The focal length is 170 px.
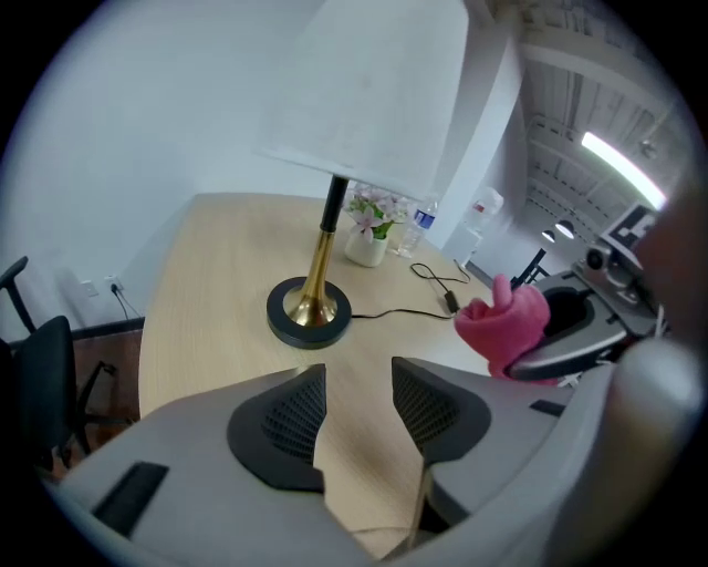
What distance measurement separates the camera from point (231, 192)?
56.9 centimetres

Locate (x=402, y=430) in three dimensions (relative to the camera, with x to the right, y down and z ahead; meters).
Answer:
(0.059, 0.189, 0.164)

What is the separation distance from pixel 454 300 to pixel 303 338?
37.6 cm

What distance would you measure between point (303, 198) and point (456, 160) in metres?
1.027

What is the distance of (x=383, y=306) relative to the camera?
33.6cm

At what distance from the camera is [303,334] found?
21.0 centimetres

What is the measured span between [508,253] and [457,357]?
5022 millimetres

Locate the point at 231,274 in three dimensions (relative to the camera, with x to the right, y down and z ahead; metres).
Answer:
(-0.227, -0.011, 0.268)

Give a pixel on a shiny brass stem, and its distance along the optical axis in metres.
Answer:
(322, 272), 0.209 metres

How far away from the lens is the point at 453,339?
12.61 inches

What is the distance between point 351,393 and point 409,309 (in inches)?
8.84

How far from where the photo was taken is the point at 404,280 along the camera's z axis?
17.43 inches

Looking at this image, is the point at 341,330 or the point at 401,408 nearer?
the point at 401,408

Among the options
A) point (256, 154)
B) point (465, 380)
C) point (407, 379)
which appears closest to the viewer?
point (465, 380)

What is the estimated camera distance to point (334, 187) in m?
0.148

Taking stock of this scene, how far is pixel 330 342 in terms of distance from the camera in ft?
0.738

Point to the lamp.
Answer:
(371, 95)

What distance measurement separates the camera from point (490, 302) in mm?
528

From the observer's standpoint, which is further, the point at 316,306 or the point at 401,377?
the point at 316,306
